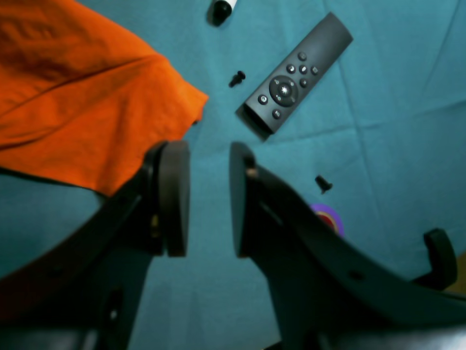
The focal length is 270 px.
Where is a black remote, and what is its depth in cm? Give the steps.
Location: (282, 90)
Edges: (284, 59), (313, 86)
Size in the image = sqrt((313 - 284)**2 + (86 - 59)**2) = 40 px
Real size ~ 3.8 cm
Depth = focal length * real size / size in the image = 270 * 3.8 / 40 = 25.6 cm
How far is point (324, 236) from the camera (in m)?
0.066
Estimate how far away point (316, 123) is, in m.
0.266
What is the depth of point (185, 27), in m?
0.234
